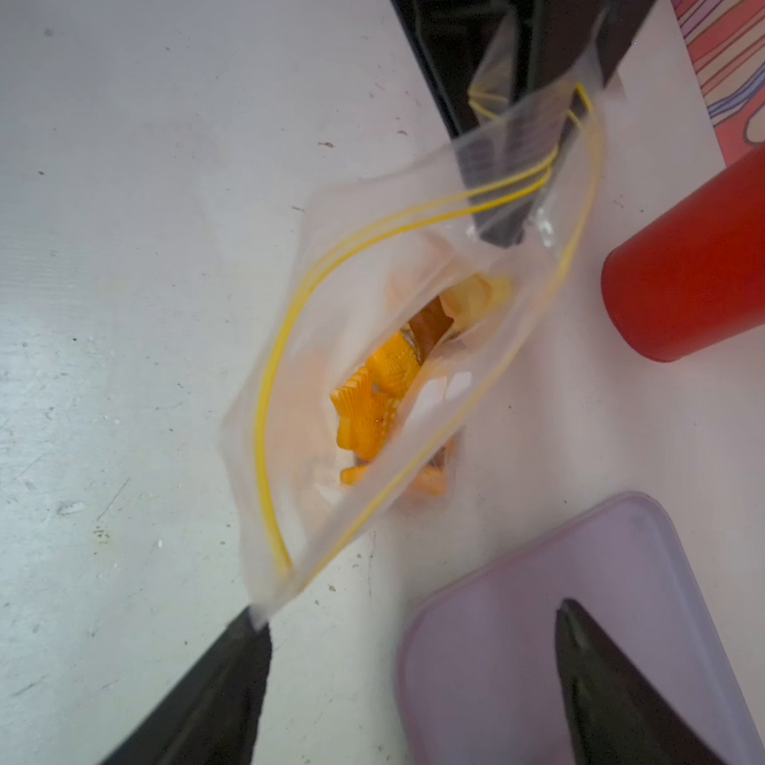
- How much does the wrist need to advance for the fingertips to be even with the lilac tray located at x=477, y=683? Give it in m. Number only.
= 0.085
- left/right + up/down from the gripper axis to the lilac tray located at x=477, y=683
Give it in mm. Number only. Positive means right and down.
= [32, 166]
